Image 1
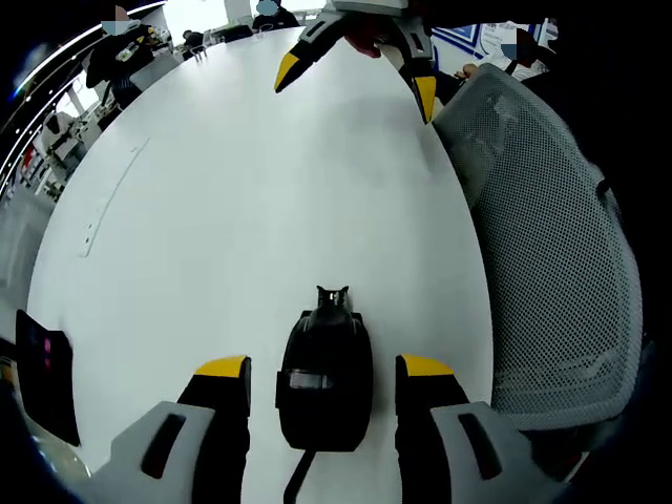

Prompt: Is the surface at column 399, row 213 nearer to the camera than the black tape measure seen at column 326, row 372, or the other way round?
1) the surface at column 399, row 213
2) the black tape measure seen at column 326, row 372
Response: 2

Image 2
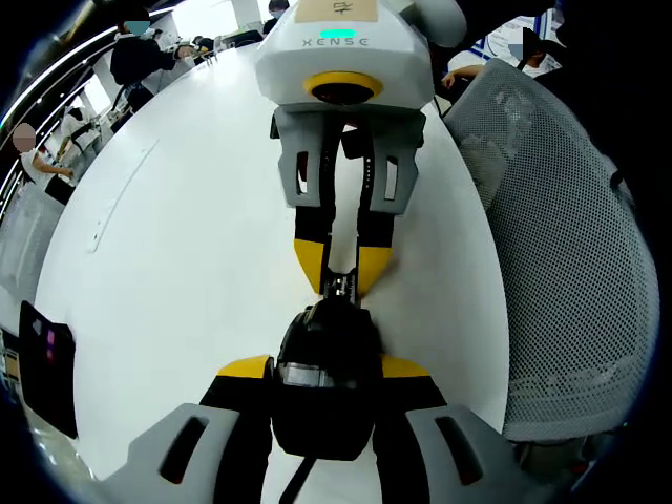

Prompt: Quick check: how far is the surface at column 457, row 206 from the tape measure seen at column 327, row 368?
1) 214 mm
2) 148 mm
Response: 1

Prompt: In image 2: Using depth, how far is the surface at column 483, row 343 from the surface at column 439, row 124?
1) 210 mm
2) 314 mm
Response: 2

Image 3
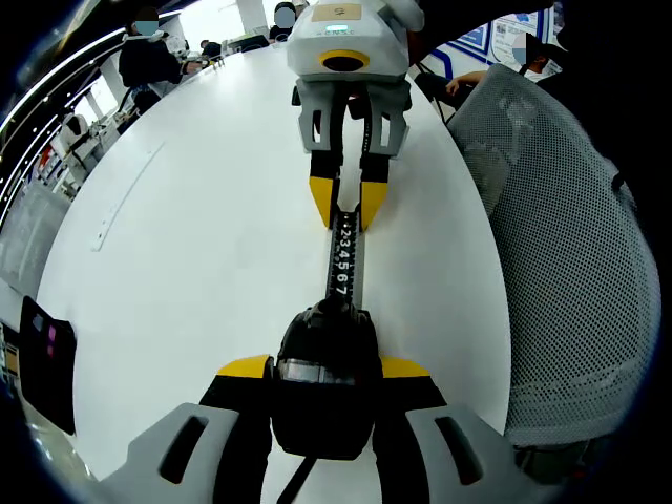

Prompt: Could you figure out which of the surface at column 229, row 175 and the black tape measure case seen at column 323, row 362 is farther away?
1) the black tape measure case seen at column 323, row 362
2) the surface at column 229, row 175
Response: 2

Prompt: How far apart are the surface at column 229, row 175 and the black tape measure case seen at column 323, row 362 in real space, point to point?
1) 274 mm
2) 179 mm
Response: 1

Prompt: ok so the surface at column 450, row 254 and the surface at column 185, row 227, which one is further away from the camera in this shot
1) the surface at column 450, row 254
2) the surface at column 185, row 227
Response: 2

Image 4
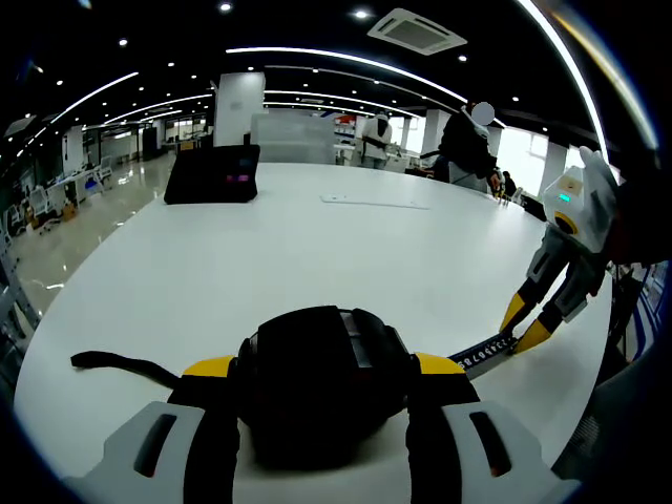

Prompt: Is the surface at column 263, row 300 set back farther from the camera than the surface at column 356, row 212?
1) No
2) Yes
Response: 1

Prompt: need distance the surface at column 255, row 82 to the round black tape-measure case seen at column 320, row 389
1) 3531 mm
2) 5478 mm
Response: 2

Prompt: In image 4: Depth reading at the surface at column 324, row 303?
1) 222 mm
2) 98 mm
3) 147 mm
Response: 1

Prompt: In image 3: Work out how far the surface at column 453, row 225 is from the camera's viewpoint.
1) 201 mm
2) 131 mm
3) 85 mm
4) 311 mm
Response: 1

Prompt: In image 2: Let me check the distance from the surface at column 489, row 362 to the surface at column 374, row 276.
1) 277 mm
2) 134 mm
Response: 2

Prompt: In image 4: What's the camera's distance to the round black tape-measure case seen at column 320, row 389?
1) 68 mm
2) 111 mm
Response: 1

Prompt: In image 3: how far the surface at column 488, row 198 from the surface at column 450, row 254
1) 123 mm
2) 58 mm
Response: 1

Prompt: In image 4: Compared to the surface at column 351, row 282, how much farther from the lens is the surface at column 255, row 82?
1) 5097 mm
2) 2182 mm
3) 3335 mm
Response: 3

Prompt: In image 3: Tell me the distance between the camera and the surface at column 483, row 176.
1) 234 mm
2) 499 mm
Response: 1

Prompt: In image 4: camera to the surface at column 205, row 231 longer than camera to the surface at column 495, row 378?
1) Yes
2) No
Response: 1

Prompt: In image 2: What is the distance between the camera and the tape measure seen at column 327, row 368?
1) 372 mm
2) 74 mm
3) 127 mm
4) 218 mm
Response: 2

